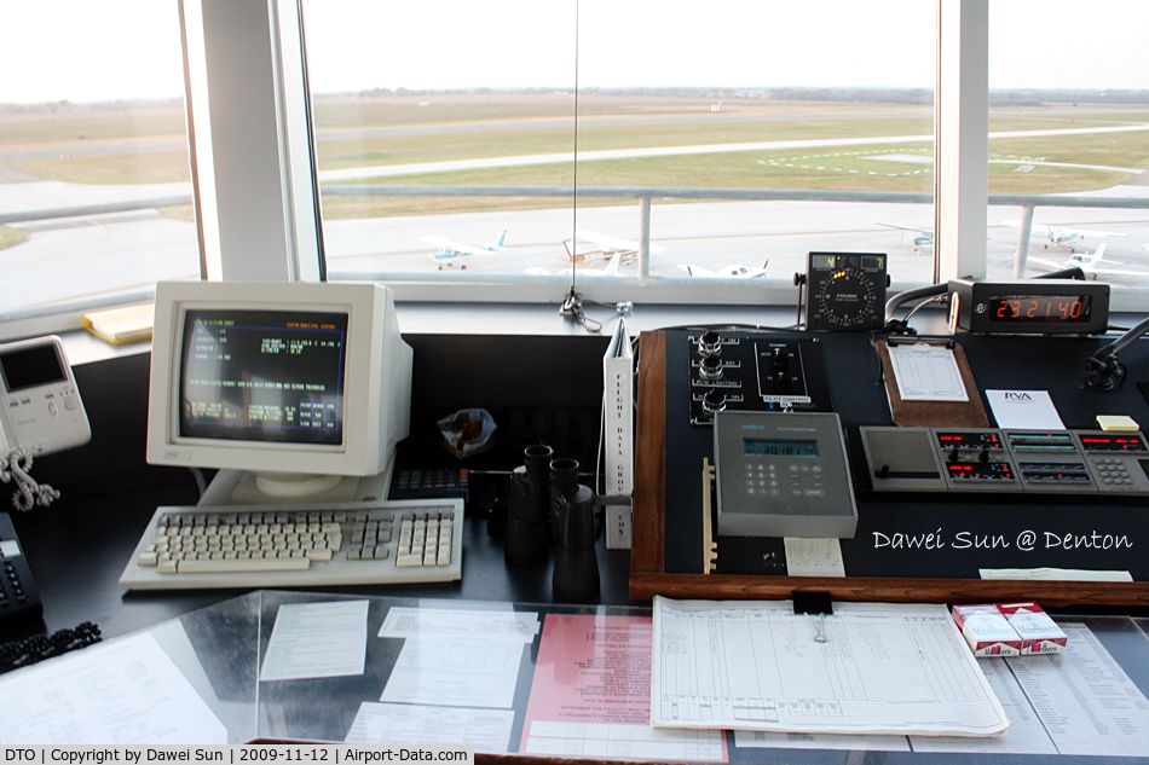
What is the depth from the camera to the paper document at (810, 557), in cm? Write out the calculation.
Edges: (785, 555), (842, 556)
Real span across the view ~ 10.3 cm
Span in pixels = sqrt((842 - 785)**2 + (556 - 555)**2) = 57 px
Focal length ~ 680 px
Depth = focal length * real span / span in pixels = 680 * 10.3 / 57 = 122.9 cm
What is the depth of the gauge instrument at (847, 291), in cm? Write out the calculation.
Edges: (805, 282), (889, 282)
Real span across the view ~ 19.8 cm
Span in pixels = 889 - 805 = 84 px
Depth = focal length * real span / span in pixels = 680 * 19.8 / 84 = 160.3 cm
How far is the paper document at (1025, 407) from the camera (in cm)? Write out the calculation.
Edges: (985, 390), (1065, 428)
Real span across the view ~ 18.6 cm
Span in pixels = sqrt((1065 - 985)**2 + (428 - 390)**2) = 89 px
Depth = focal length * real span / span in pixels = 680 * 18.6 / 89 = 142.1 cm
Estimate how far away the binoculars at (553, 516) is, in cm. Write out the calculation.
Edges: (559, 459), (559, 601)
Real span across the view ~ 25.8 cm
Span in pixels = 601 - 459 = 142 px
Depth = focal length * real span / span in pixels = 680 * 25.8 / 142 = 123.5 cm
